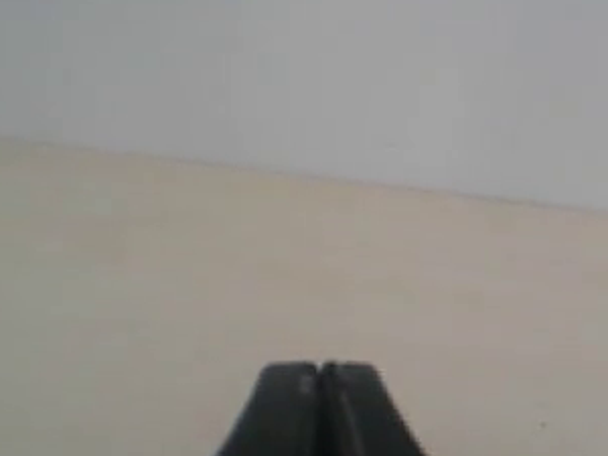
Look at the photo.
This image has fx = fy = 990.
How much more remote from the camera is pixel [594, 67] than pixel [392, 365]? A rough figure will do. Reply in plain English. From the camera, pixel [594, 67] is more distant than pixel [392, 365] by 12 centimeters.
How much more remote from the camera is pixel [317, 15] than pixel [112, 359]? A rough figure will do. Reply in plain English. From the camera, pixel [317, 15] is more distant than pixel [112, 359] by 13 centimeters.
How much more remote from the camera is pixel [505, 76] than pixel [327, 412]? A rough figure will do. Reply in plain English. From the camera, pixel [505, 76] is more distant than pixel [327, 412] by 56 centimeters.
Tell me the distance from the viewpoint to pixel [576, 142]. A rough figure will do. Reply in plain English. Pixel [576, 142] has a depth from the camera of 69 centimeters.
